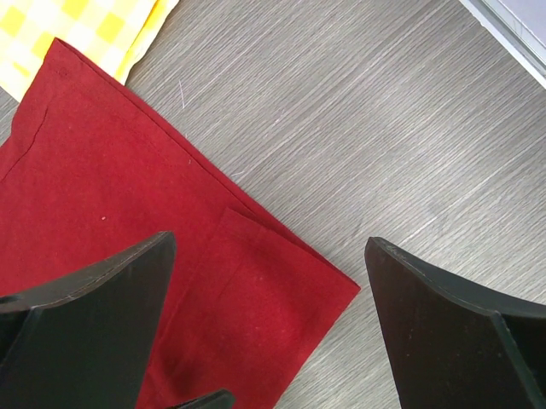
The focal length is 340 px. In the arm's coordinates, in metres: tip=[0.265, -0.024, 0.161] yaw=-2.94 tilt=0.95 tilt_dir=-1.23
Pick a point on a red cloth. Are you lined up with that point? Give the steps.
Red cloth: at (99, 175)
Where the gripper would land, going straight down: (303, 234)
Offset right in the picture: about -0.198 m
Offset up in the picture: about 0.056 m
Picture right, in the arm's axes = (cos(yaw), sin(yaw)) = (cos(-2.94), sin(-2.94)) = (-0.980, -0.200)
Picture up, in the arm's axes = (-sin(yaw), cos(yaw)) = (0.200, -0.980)
Move = offset right * picture right + offset up * picture up = -0.198 * (-0.980, -0.200) + 0.056 * (0.200, -0.980) = (0.205, -0.015) m
Goal = tip + move = (0.265, -0.024) + (0.205, -0.015) = (0.470, -0.039) m
Distance to move = sqrt(0.205^2 + (-0.015)^2) = 0.206 m
Lined up (within 0.02 m)? 0.206 >= 0.02, so no
